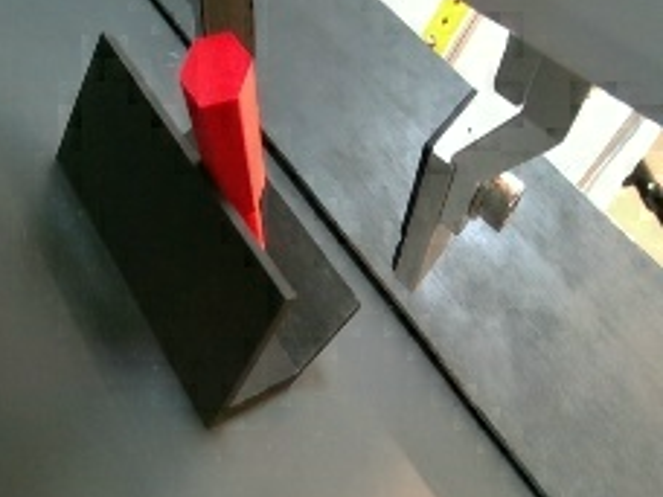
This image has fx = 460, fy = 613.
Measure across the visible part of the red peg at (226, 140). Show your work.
Physical size ~ 2.2 cm
Edge pixels: (199, 143), (260, 137)
Size in the image = sqrt((260 - 199)**2 + (143 - 137)**2) = 61 px
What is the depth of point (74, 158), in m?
0.20
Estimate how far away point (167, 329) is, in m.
0.17
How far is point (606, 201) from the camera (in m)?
0.45
